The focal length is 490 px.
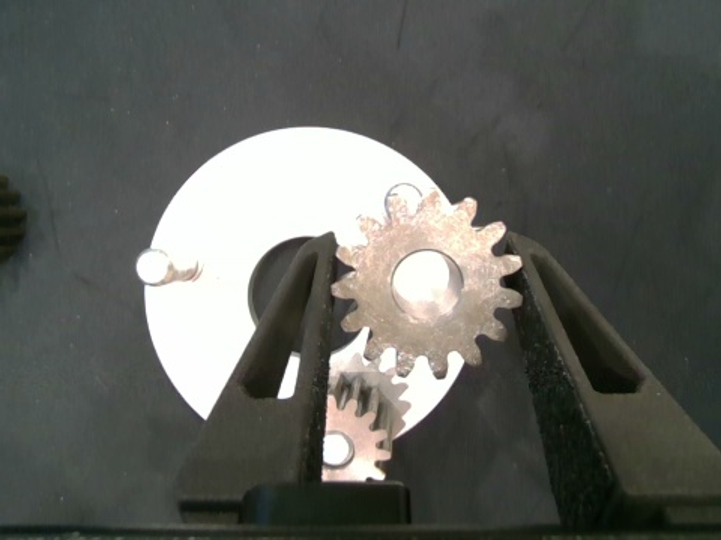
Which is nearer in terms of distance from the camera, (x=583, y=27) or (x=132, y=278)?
(x=583, y=27)

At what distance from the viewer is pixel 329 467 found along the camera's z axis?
171 millimetres

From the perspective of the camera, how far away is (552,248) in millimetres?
197

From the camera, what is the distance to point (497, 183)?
0.196 m

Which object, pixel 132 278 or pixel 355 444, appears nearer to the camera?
pixel 355 444

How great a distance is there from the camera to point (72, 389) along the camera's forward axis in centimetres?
22.1

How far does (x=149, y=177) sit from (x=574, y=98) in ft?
0.584

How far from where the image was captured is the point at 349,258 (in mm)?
106

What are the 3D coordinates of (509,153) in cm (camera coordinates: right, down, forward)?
(6.0, -4.7, 19.5)

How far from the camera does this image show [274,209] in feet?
0.660

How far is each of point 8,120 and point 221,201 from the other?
0.334 ft

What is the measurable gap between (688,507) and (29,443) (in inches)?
10.14

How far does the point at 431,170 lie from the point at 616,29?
91 mm

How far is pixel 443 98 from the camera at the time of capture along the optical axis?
19.6 cm

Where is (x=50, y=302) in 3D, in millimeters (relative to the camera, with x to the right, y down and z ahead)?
(-137, 14, 218)

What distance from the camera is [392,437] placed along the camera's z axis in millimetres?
198
